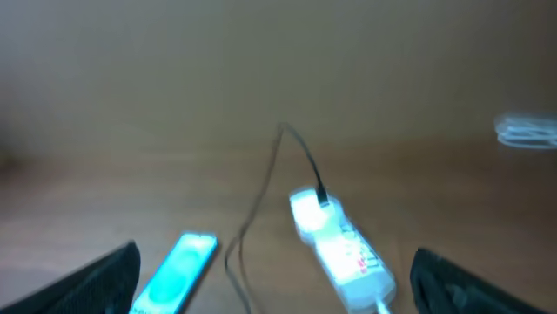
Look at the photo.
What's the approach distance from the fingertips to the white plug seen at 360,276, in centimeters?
17.6 centimeters
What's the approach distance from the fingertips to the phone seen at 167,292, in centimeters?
19.6 centimeters
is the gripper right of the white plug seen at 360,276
nope
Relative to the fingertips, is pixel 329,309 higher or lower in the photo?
lower
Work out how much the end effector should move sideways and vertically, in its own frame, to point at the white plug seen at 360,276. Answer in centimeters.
right by 10.1 centimeters, down by 19.9 centimeters
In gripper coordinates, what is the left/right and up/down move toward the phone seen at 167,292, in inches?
left by 5.8 inches, down by 10.0 inches
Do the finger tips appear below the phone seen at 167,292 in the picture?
nope
